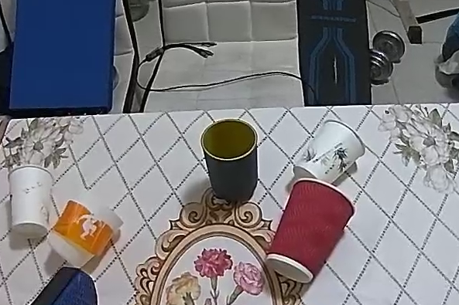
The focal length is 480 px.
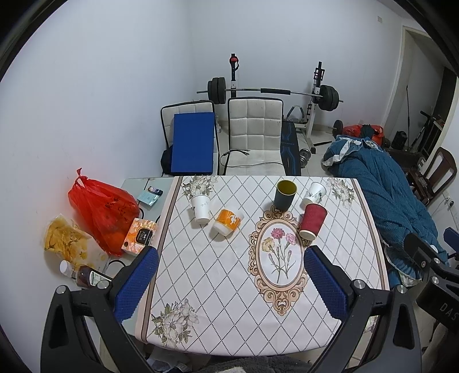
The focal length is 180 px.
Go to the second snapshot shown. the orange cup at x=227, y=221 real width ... 7.1 centimetres.
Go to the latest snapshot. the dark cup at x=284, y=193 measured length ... 11.1 centimetres.
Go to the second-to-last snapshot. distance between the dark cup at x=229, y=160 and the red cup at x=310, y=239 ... 13.4 centimetres.
